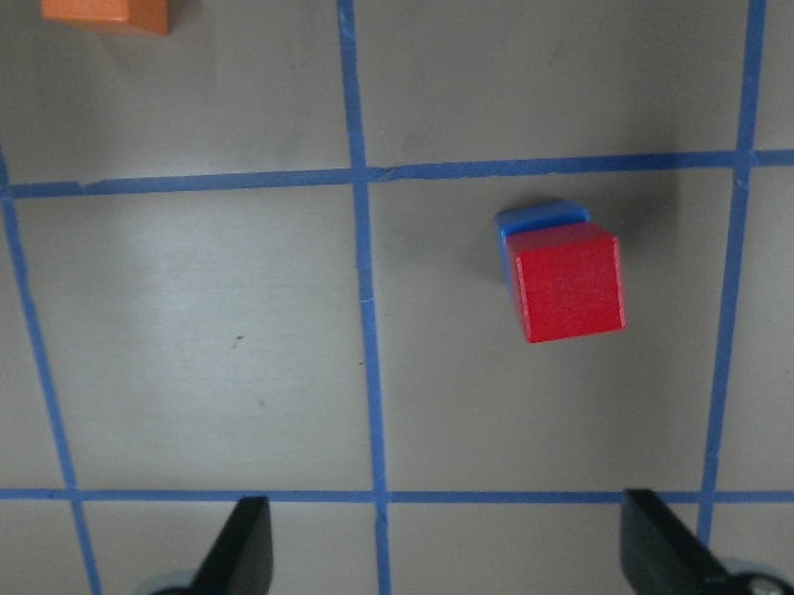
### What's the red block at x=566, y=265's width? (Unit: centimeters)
roughly 5.1 centimeters

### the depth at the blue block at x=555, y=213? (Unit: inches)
12.9 inches.

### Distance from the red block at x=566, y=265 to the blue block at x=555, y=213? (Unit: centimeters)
Just about 5.3 centimeters.

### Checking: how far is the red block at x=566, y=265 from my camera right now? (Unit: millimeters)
284 millimeters from the camera.

